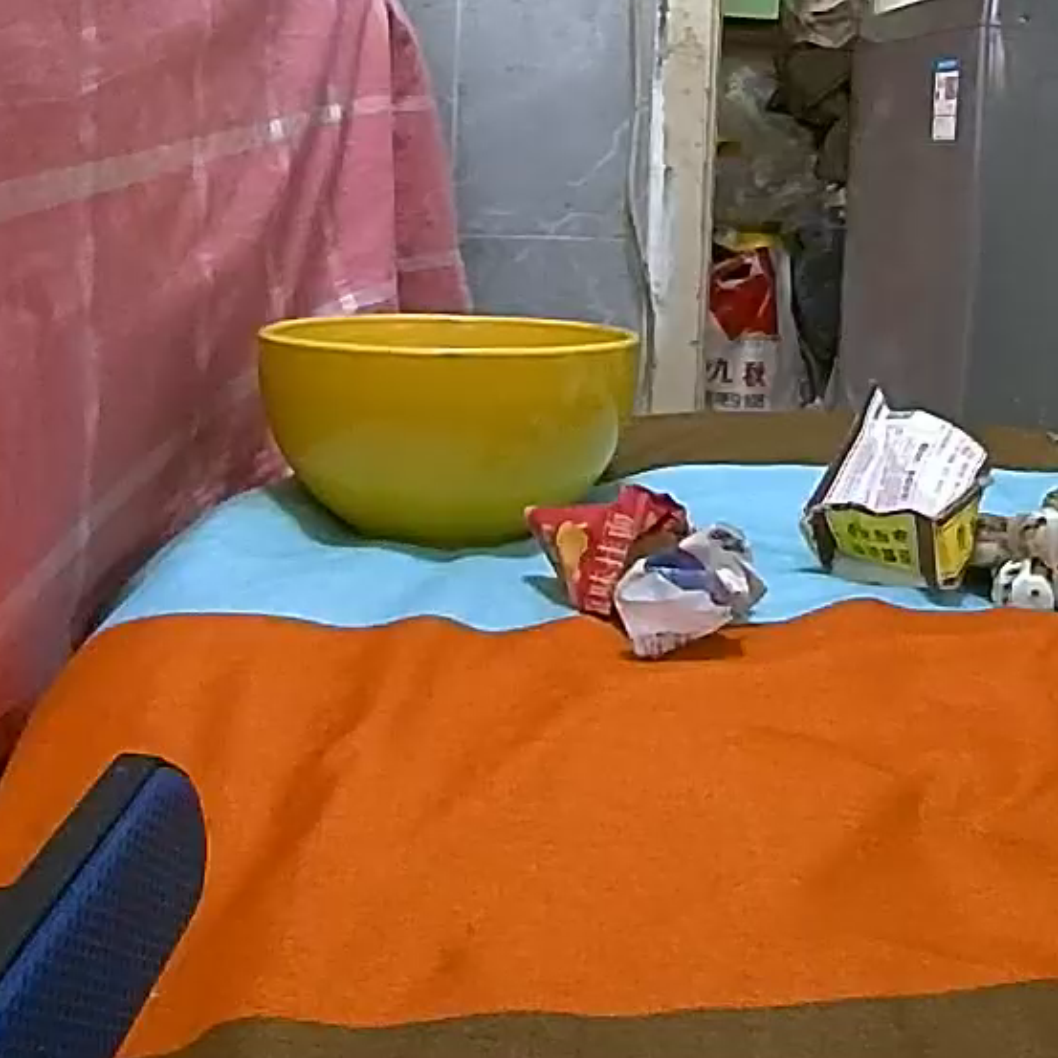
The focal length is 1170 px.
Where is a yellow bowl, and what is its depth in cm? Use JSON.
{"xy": [429, 429], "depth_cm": 35.7}
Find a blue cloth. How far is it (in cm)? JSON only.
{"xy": [270, 551], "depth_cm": 33.9}
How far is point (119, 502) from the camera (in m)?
0.345
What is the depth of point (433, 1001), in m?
0.170
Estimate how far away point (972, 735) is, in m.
0.250
